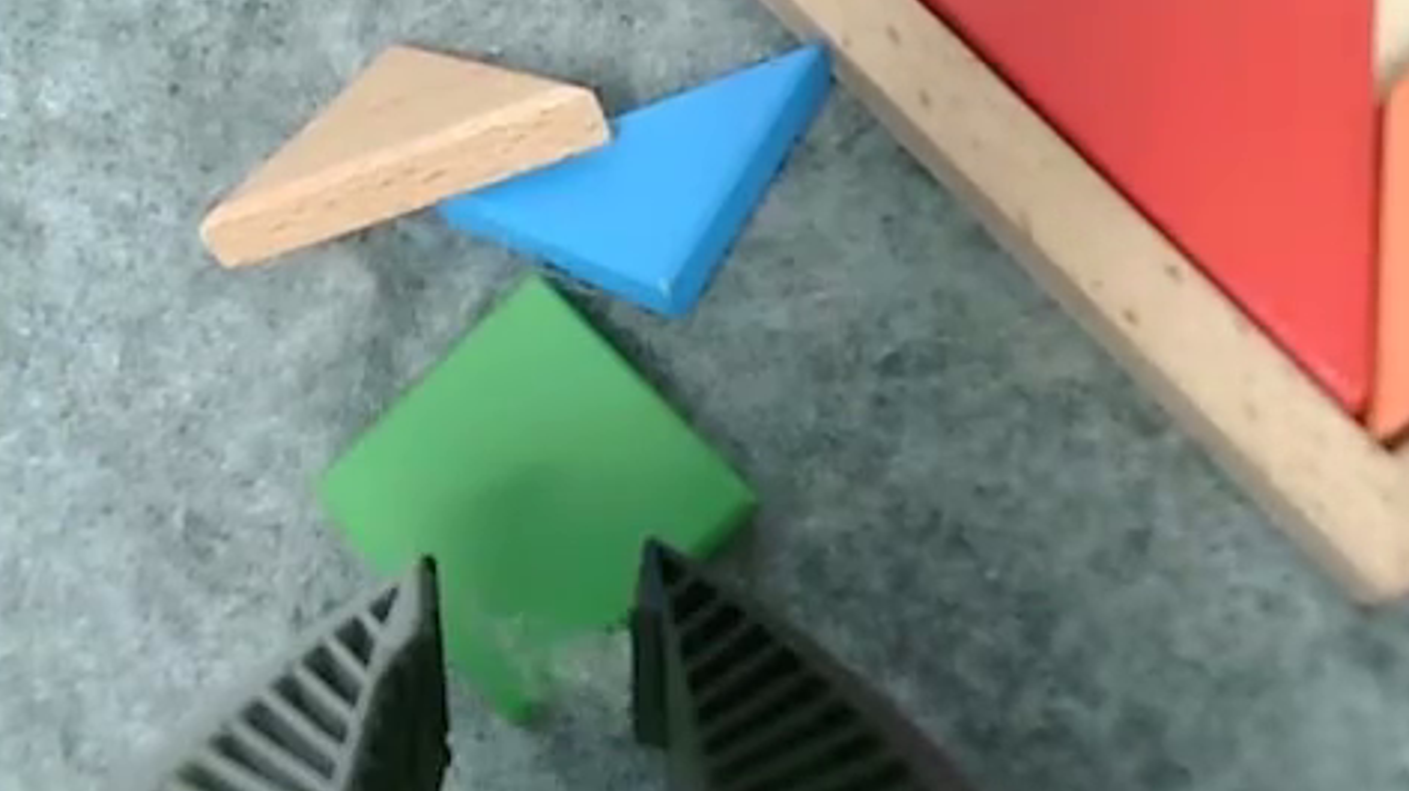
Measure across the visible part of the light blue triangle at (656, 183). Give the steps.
True span ≈ 2.0 cm
Endpoints: (623, 114), (707, 285)
Span in pixels = √((707 − 623)² + (285 − 114)²) = 191 px
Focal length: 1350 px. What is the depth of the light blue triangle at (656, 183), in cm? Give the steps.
Distance from the camera = focal length × true span / span in pixels = 1350 × 2.0 / 191 = 14.1 cm
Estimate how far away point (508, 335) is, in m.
0.137
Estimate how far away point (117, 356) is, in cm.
15.6
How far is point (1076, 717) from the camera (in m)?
0.131
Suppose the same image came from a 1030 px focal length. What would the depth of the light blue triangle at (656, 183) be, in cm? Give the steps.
Distance from the camera = focal length × true span / span in pixels = 1030 × 2.0 / 191 = 10.8 cm
